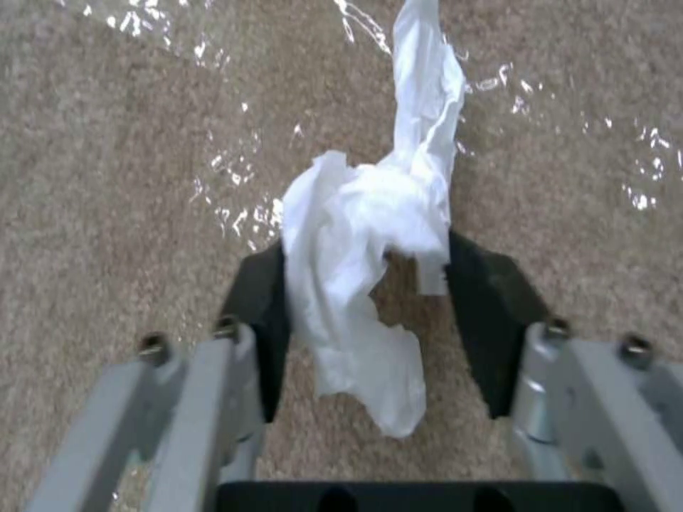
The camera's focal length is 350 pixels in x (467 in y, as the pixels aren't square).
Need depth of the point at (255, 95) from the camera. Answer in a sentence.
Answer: The distance from the camera to the point at (255, 95) is 15 cm.
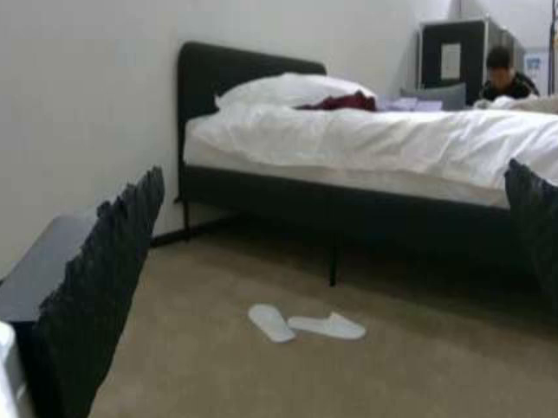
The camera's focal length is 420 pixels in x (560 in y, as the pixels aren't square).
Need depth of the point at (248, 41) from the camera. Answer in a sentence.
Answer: The distance from the camera to the point at (248, 41) is 262 cm.
